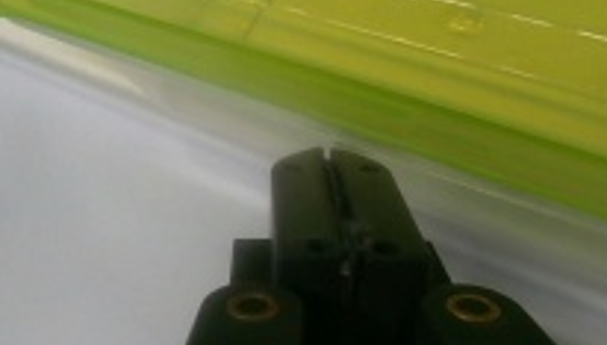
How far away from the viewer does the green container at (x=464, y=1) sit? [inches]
about 6.1 in
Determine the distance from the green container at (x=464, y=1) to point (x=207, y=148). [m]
about 0.071 m
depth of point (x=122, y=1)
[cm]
about 17.8 cm
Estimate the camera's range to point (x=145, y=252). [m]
about 0.148 m
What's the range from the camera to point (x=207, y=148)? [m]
about 0.158 m
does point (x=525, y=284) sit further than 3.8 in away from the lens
yep
